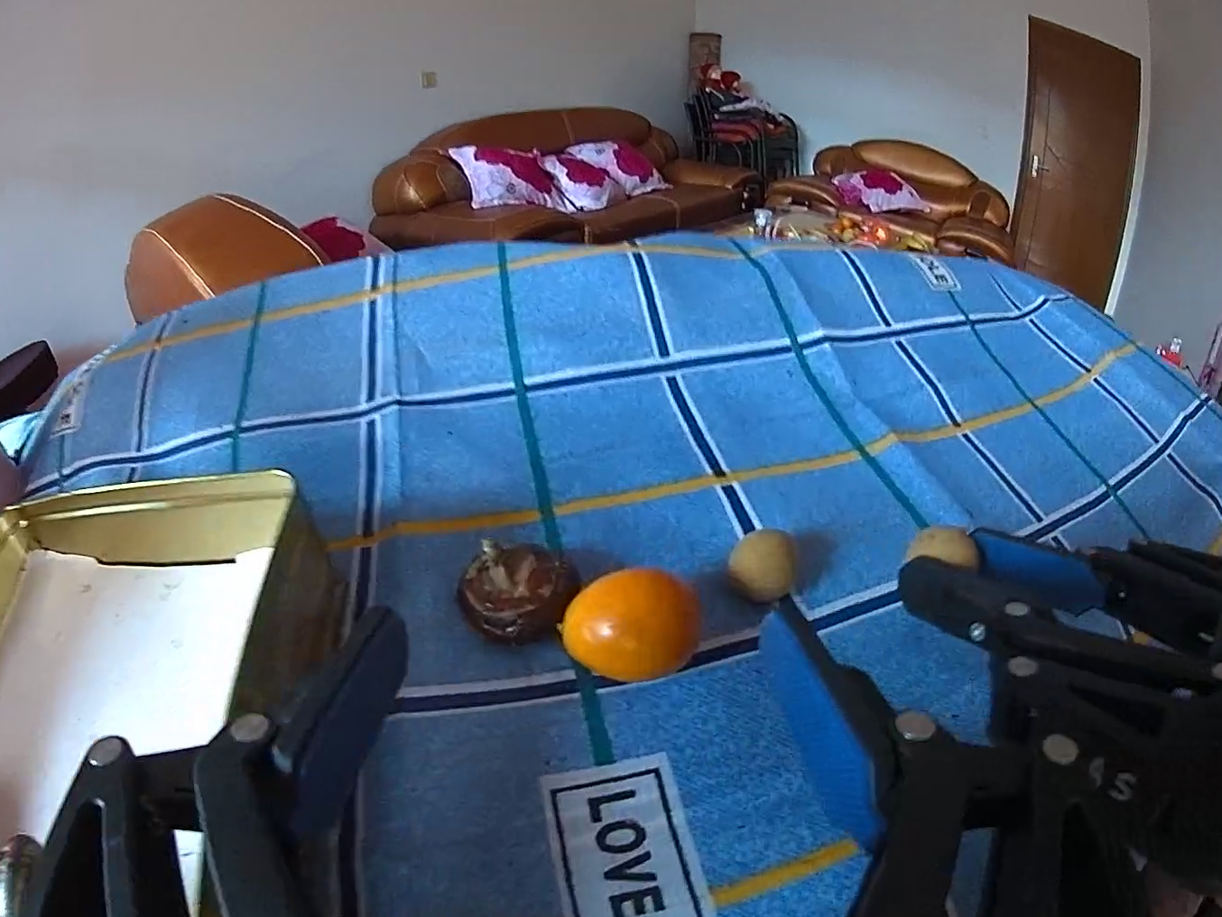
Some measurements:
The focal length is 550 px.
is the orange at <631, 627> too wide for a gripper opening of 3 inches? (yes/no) No
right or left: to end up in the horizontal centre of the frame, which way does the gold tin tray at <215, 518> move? Right
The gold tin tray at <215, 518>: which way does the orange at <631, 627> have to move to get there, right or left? Left
